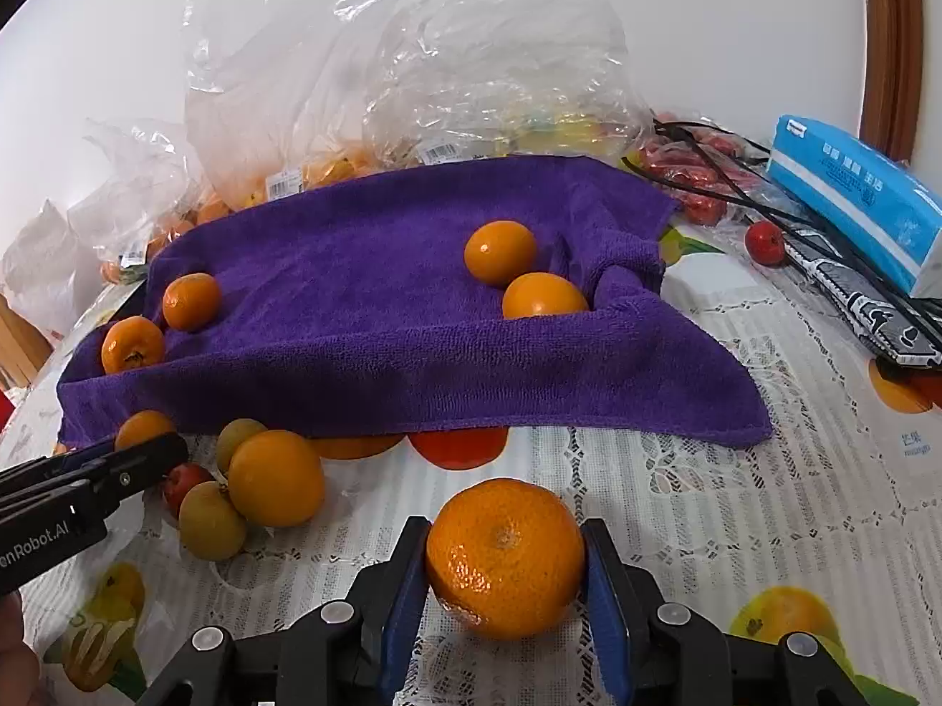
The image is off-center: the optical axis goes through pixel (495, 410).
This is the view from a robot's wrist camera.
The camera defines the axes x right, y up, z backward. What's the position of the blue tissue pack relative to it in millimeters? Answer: 212, 159, -208
